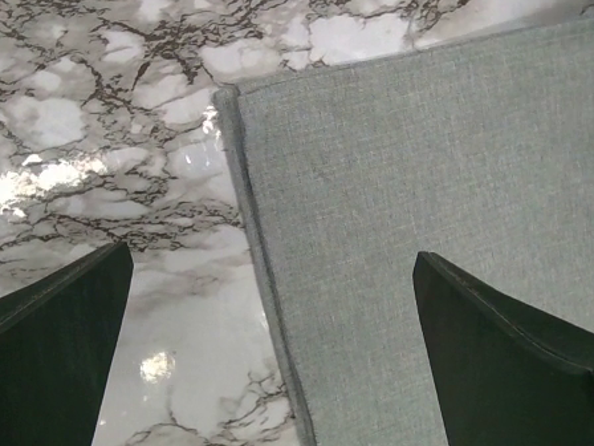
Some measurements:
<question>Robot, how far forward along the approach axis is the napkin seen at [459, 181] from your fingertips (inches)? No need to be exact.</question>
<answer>5 inches.</answer>
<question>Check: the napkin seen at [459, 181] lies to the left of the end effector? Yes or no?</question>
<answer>No.</answer>
